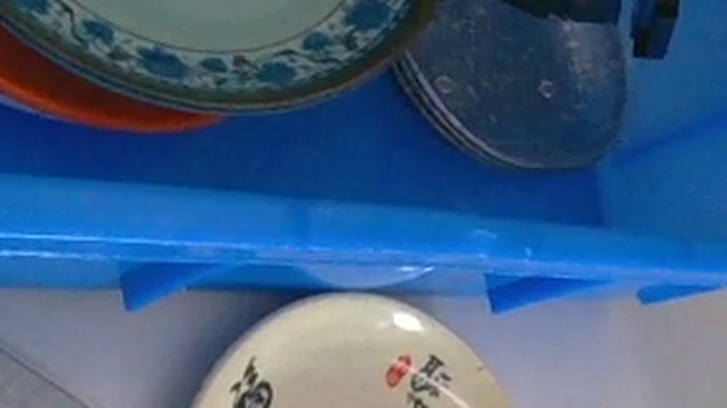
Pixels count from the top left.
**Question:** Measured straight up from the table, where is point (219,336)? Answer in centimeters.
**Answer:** ~0.0 cm

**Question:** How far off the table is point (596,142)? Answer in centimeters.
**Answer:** ~3.0 cm

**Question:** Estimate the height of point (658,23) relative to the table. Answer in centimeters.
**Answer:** ~11.9 cm

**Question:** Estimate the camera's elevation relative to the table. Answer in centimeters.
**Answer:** ~26.1 cm

